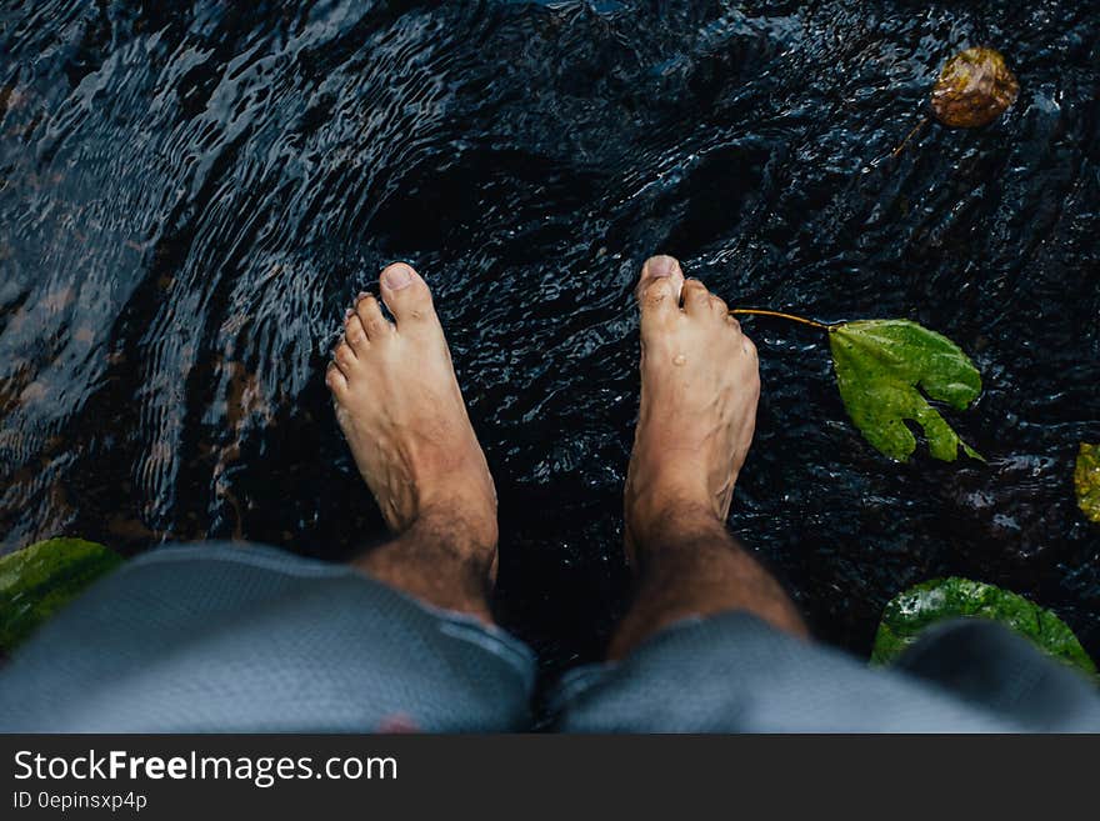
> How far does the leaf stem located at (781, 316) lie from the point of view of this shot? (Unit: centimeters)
103.7 cm.
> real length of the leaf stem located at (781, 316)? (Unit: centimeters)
7.8 cm.
